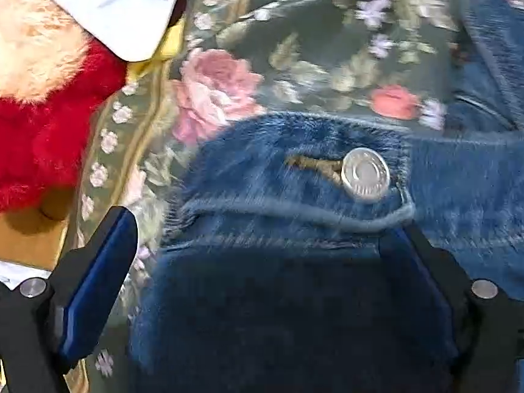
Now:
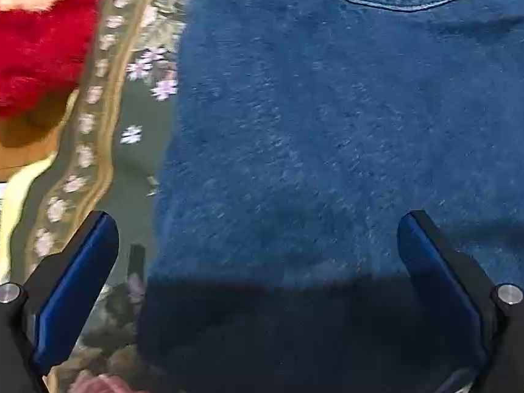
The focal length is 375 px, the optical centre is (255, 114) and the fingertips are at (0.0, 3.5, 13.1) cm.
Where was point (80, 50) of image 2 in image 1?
[80, 156]
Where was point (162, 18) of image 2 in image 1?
[151, 195]
